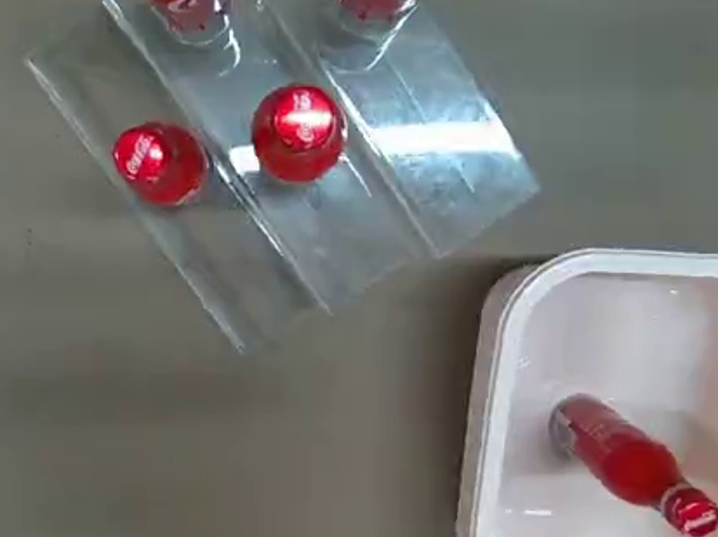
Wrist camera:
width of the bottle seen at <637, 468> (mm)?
Around 50 millimeters.
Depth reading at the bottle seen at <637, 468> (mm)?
Around 478 millimeters.
